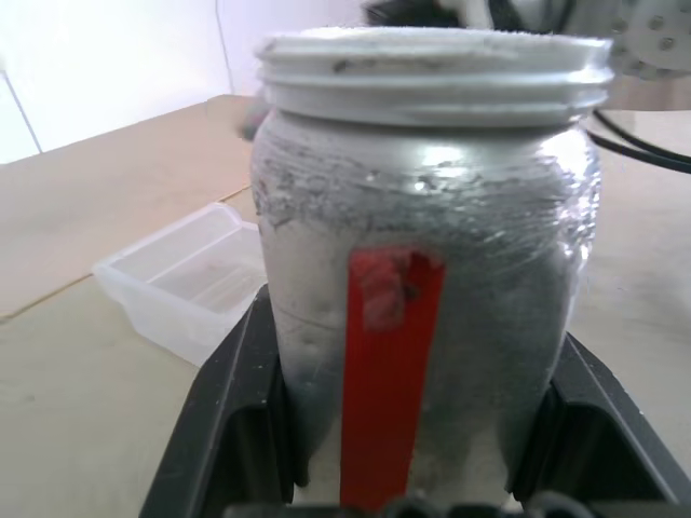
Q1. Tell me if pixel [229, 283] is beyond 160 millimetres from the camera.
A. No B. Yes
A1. B.

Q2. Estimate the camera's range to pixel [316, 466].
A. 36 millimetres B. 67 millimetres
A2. B.

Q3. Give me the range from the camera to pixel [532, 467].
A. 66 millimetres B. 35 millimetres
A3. A.

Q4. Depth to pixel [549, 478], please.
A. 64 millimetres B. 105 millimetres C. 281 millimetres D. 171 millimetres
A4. A.

